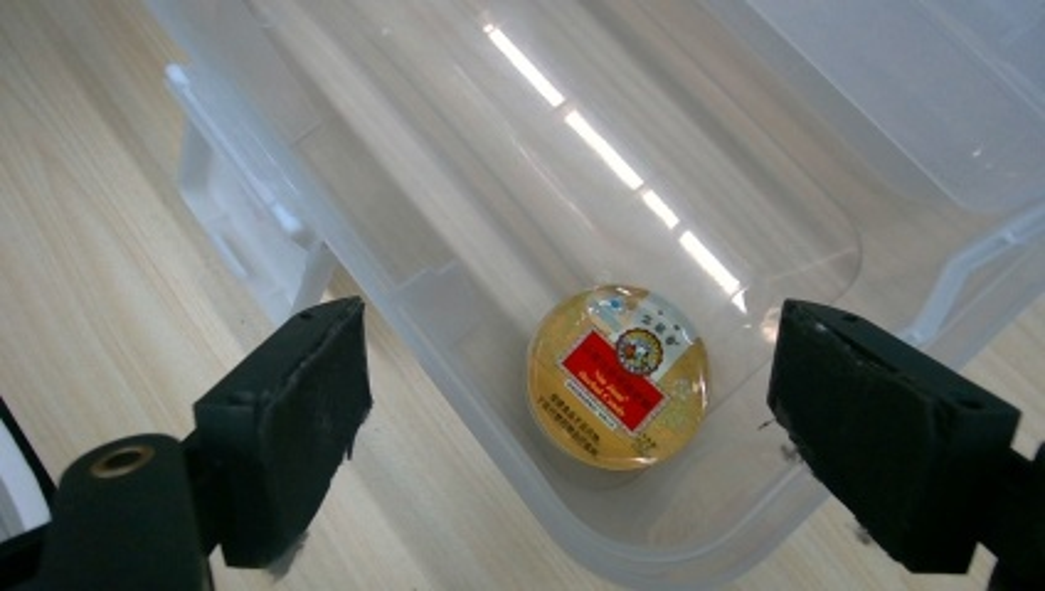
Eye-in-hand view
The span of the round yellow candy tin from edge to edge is 0.07 meters.
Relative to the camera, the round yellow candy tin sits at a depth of 0.20 meters.
